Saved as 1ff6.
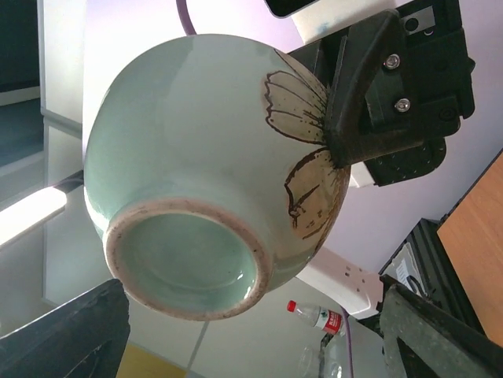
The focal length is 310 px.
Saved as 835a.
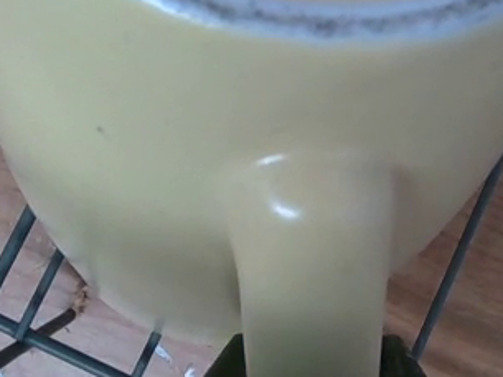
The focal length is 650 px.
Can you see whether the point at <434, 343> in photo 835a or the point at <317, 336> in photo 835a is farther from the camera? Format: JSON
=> {"result": "point at <434, 343> in photo 835a"}
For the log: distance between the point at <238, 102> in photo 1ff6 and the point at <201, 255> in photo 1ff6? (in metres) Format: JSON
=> {"result_m": 0.051}
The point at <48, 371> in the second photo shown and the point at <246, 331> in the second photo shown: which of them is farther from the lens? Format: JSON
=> {"result": "point at <48, 371> in the second photo shown"}
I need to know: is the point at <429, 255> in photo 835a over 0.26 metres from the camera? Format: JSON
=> {"result": false}
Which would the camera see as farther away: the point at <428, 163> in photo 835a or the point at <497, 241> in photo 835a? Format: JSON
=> {"result": "point at <497, 241> in photo 835a"}
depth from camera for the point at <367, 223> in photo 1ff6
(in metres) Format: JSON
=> {"result_m": 0.782}
